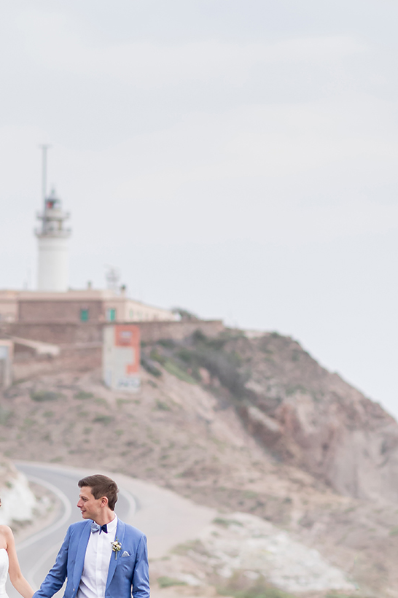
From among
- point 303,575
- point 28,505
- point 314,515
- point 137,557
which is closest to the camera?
point 137,557

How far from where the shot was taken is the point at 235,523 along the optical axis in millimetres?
64849

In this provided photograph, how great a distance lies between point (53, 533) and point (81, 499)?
51.2 metres

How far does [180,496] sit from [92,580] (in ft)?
230

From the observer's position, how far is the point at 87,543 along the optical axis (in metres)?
7.09

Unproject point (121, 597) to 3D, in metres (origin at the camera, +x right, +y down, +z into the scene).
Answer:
(-0.48, 1.86, 7.02)

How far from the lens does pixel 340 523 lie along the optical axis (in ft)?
237

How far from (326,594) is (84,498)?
141 ft

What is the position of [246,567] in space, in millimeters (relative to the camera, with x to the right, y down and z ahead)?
(2218, 12706, 53536)

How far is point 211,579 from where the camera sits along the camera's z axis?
49703mm

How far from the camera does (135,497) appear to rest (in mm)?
71289

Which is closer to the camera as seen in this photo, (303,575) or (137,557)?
(137,557)

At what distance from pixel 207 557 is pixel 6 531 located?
4791 centimetres

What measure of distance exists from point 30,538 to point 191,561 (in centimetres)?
862

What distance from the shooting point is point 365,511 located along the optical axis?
7450 centimetres

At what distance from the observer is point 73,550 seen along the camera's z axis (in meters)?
7.09

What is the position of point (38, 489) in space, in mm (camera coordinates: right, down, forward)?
(-9994, 11863, 70044)

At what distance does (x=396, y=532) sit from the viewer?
67.9 meters

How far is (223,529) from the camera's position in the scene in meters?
62.4

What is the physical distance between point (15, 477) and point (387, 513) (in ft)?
79.6

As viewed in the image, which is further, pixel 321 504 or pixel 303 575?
pixel 321 504

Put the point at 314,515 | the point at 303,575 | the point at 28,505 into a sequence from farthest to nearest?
the point at 314,515 → the point at 28,505 → the point at 303,575
